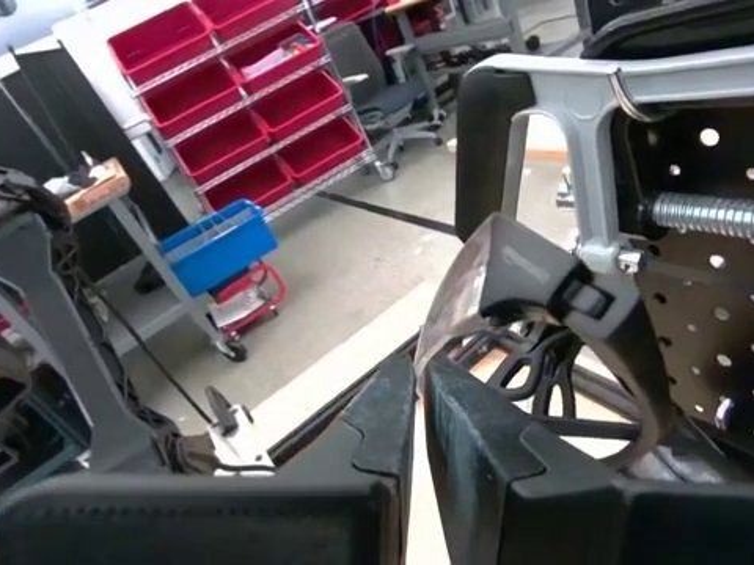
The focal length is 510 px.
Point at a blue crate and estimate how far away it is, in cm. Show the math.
Position in the image: (230, 240)
Edges: (175, 271), (265, 222)
Size in pixels = sqrt((265 - 175)^2 + (271 - 222)^2) = 102 px
Real size: about 48.6 cm
Depth = focal length * real size / size in pixels = 510 * 48.6 / 102 = 243.0 cm
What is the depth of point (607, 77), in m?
0.148
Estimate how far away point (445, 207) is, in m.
2.856
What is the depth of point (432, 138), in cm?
383.5
